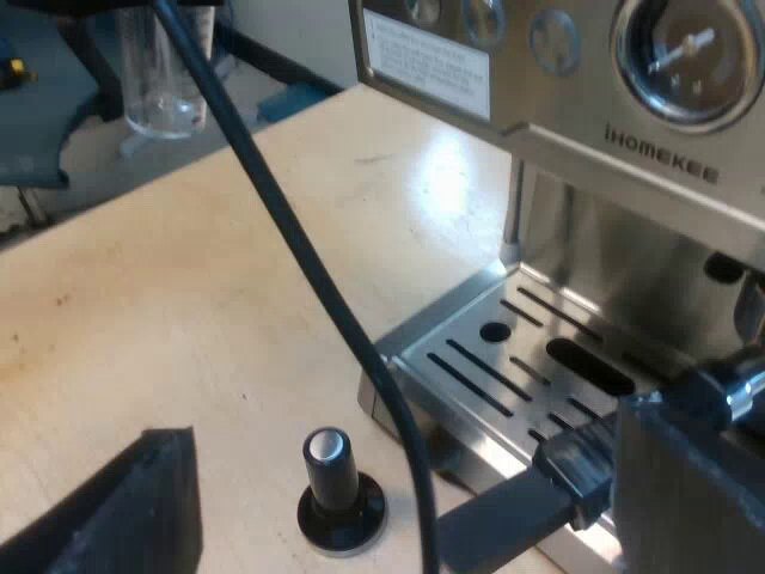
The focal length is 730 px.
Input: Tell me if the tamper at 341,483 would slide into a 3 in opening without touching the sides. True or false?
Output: true
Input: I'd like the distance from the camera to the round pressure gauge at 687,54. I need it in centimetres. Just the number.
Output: 19.2
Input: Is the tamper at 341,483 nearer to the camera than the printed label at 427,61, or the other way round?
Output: printed label
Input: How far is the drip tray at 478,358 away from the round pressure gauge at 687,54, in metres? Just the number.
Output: 0.252
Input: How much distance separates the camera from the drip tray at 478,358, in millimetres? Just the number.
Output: 423
